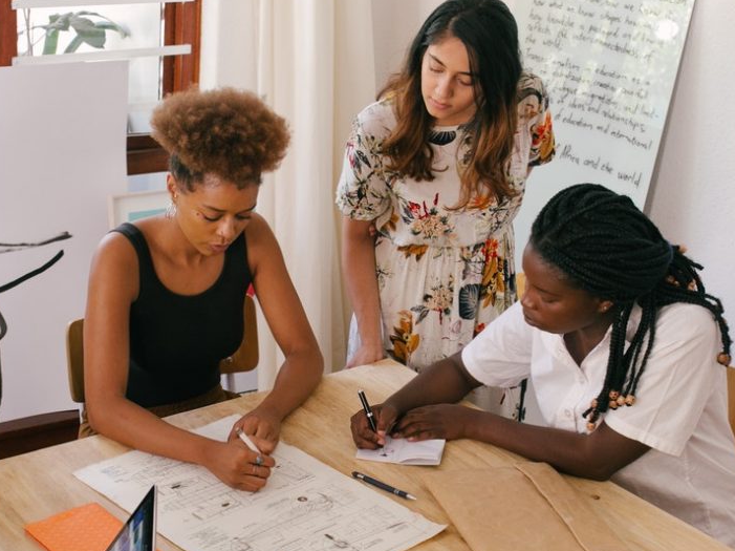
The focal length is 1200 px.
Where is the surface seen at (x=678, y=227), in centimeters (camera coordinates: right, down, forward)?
(79, -12, 309)

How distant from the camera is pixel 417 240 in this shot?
8.78 feet

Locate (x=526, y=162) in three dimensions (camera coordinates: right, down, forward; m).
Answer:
(0.35, -0.25, 2.67)

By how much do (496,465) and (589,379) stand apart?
23 cm

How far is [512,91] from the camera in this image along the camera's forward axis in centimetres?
255

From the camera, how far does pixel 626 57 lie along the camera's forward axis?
3.15 meters

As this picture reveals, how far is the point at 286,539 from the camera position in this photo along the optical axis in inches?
70.9

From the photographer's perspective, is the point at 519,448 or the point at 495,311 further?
the point at 495,311

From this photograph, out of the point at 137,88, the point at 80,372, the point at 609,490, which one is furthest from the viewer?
the point at 137,88

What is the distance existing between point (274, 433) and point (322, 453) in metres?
0.09

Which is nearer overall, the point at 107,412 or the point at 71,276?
the point at 107,412

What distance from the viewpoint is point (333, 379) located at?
2434 millimetres

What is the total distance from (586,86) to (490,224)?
795 millimetres

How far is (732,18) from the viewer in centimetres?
289

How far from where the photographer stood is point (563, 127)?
3373 mm

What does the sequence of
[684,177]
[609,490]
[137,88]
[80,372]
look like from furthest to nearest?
[137,88] > [684,177] > [80,372] > [609,490]

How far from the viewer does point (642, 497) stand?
219 cm

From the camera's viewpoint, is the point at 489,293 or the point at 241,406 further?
the point at 489,293

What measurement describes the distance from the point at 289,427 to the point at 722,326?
791 mm

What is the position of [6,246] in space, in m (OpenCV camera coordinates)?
(-0.97, -0.08, 3.23)

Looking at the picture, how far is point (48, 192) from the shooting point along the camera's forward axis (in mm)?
3279

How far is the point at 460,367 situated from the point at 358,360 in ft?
1.25

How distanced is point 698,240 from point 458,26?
0.95 meters
